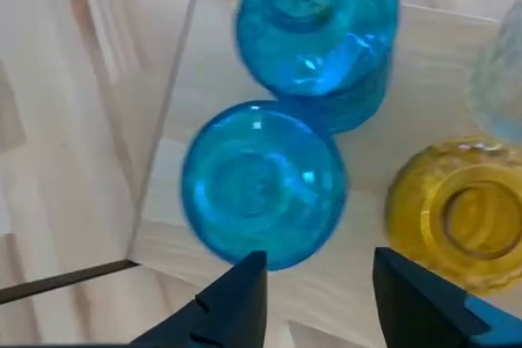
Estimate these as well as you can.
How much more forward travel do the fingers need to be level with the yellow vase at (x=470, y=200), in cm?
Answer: 2.1 cm
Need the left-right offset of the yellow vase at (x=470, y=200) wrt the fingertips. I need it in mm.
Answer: Right: 50 mm
